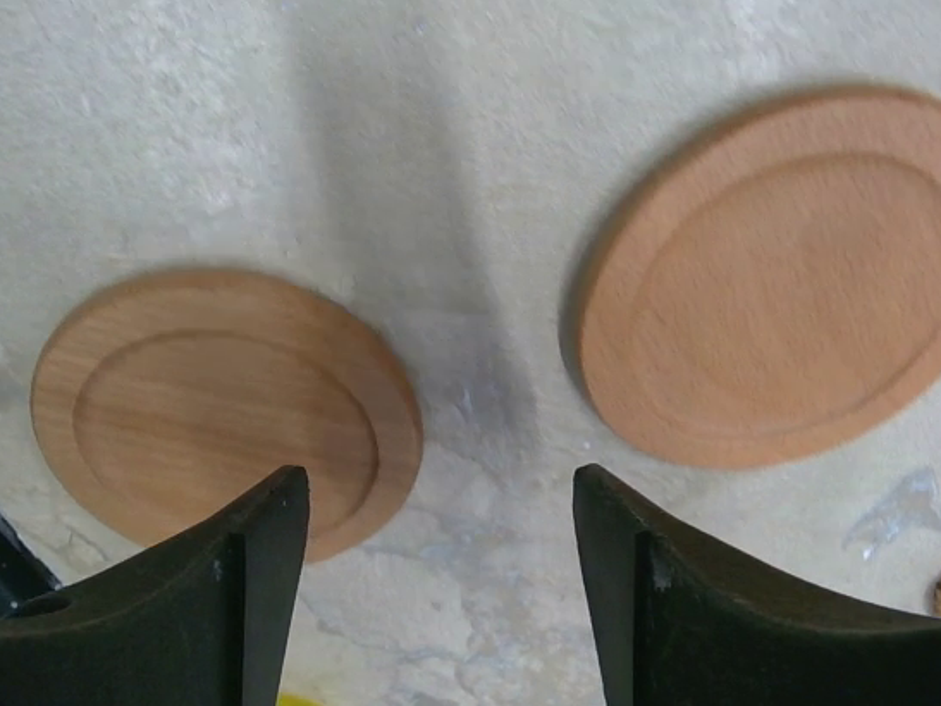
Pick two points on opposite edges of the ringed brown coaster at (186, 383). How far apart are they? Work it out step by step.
Actual size ≈ 8.6 cm
Edges: (32, 391), (421, 430)
Size in the image = √((421 − 32)² + (430 − 391)²) = 391 px
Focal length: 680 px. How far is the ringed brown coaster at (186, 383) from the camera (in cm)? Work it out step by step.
Depth = focal length × actual size ÷ size in the image = 680 × 8.6 ÷ 391 = 15.0 cm
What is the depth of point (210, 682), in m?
0.087
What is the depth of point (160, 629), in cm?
7.3
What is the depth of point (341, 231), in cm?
13.4
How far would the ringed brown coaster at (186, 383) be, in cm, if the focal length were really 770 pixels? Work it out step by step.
Depth = focal length × actual size ÷ size in the image = 770 × 8.6 ÷ 391 = 16.9 cm
